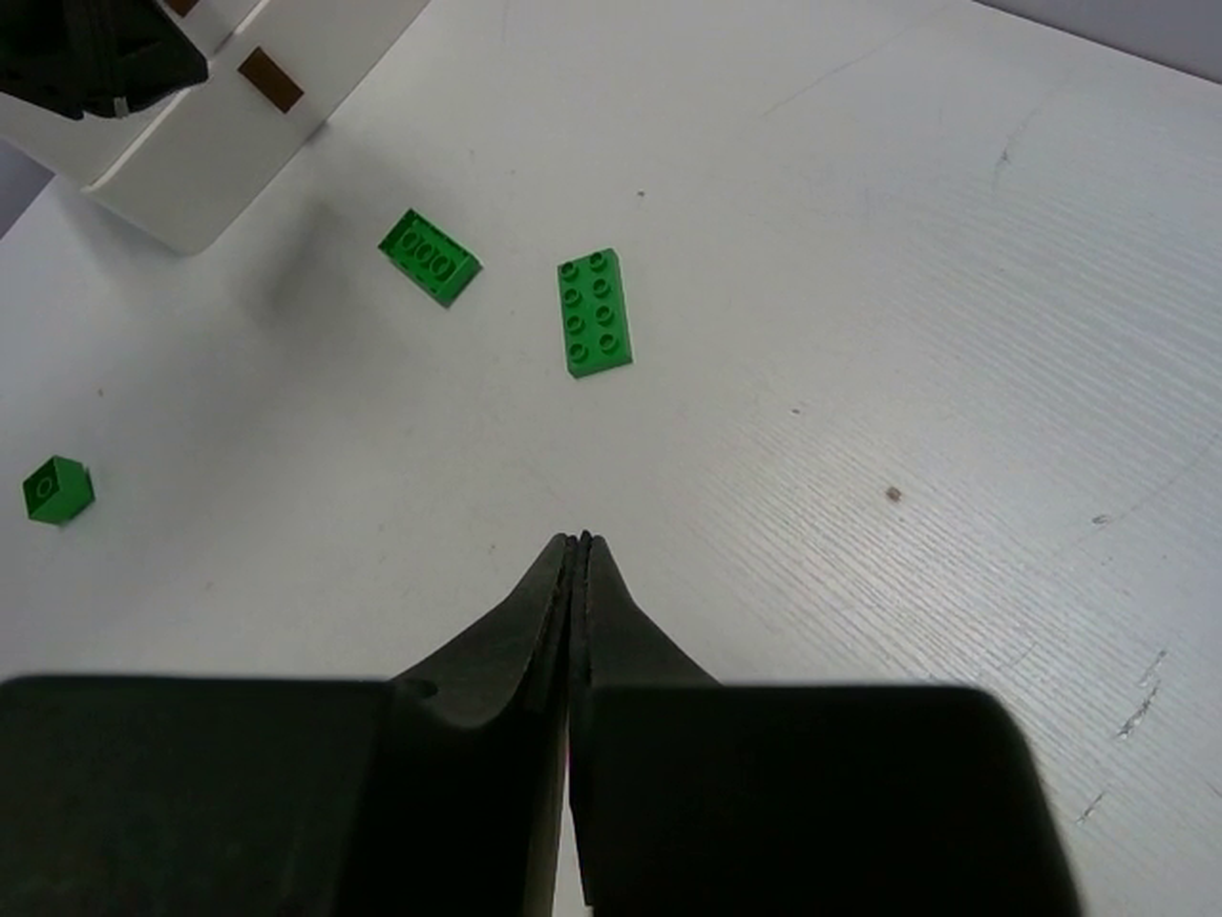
<question>Determine whether the green brick at (x=417, y=247) must move left or right to become horizontally centred in the image.
[a] left
[b] right</question>
<answer>[b]</answer>
<question>Work out the camera-relative left/right, up/down and forward/back move that takes the green lego at (x=592, y=287) to the spot where the green brick at (x=417, y=247) is.
[a] left 0.104 m, up 0.038 m, forward 0.059 m
[b] right 0.104 m, up 0.038 m, forward 0.059 m
[c] left 0.104 m, down 0.038 m, forward 0.059 m
[d] right 0.104 m, down 0.038 m, forward 0.059 m</question>
<answer>[a]</answer>
<question>Is the 0.02 m opening of the gripper too small for the green lego at (x=592, y=287)?
[a] Yes
[b] No</question>
<answer>[a]</answer>
<question>Does the width of the green brick at (x=417, y=247) fall short of 0.057 m?
[a] No
[b] Yes</question>
<answer>[b]</answer>
